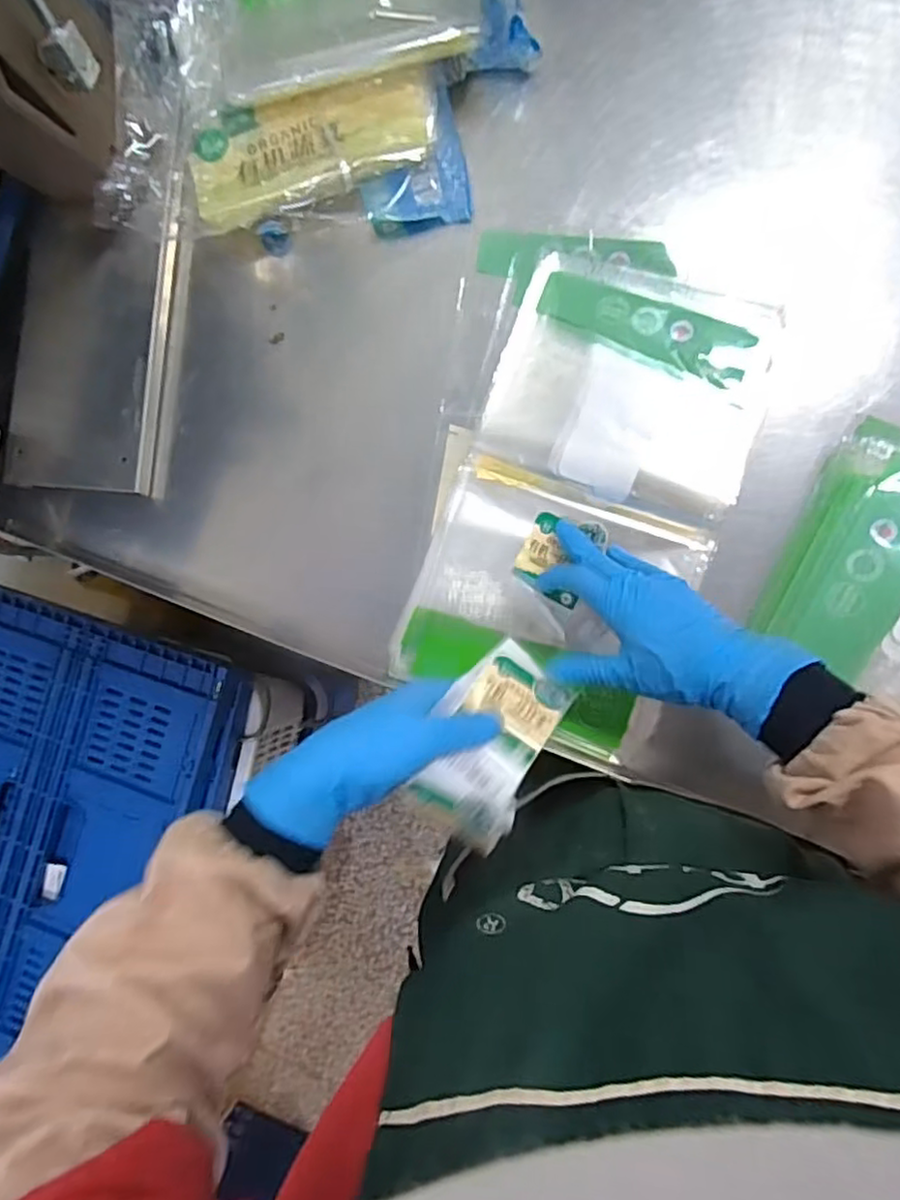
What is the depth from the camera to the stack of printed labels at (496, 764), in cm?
44.0
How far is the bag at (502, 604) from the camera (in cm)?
53.6
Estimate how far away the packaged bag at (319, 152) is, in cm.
58.3
